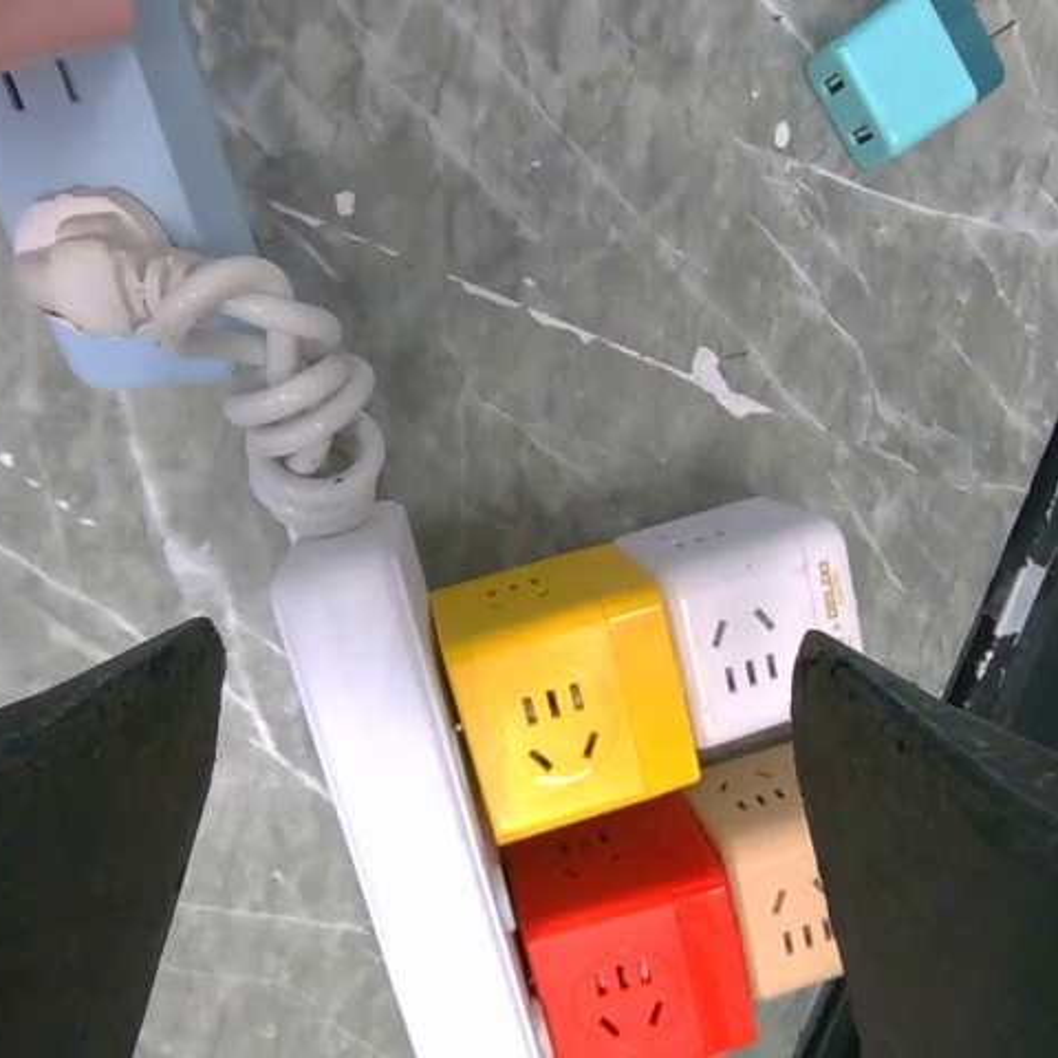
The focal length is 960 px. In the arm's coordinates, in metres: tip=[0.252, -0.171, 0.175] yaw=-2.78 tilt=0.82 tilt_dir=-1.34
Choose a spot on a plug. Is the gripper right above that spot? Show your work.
Plug: at (552, 629)
Going straight down, the gripper lands at: (459, 549)
Offset right in the picture ≈ 0.020 m
Offset up in the picture ≈ -0.014 m
Picture right, in the arm's axes = (cos(yaw), sin(yaw)) = (cos(-2.78), sin(-2.78)) = (-0.935, -0.354)
Picture up, in the arm's axes = (-sin(yaw), cos(yaw)) = (0.354, -0.935)
Move = offset right × picture right + offset up × picture up = 0.020 × (-0.935, -0.354) + (-0.014) × (0.354, -0.935) = (-0.024, 0.006) m
Goal = tip + move = (0.252, -0.171) + (-0.024, 0.006) = (0.228, -0.165) m
Distance to move = √((-0.024)² + 0.006²) = 0.025 m
Lined up (within 0.02 m)? 0.025 ≥ 0.02, so no
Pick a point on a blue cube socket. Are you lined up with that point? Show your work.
Blue cube socket: at (909, 67)
Going straight down, the gripper lands at: (459, 549)
Offset right in the picture ≈ 0.135 m
Offset up in the picture ≈ 0.150 m
Picture right, in the arm's axes = (cos(yaw), sin(yaw)) = (cos(-2.78), sin(-2.78)) = (-0.935, -0.354)
Picture up, in the arm's axes = (-sin(yaw), cos(yaw)) = (0.354, -0.935)
Move = offset right × picture right + offset up × picture up = 0.135 × (-0.935, -0.354) + 0.150 × (0.354, -0.935) = (-0.073, -0.188) m
Goal = tip + move = (0.252, -0.171) + (-0.073, -0.188) = (0.179, -0.359) m
Distance to move = √((-0.073)² + (-0.188)²) = 0.202 m
Lined up (within 0.02 m)? 0.202 ≥ 0.02, so no
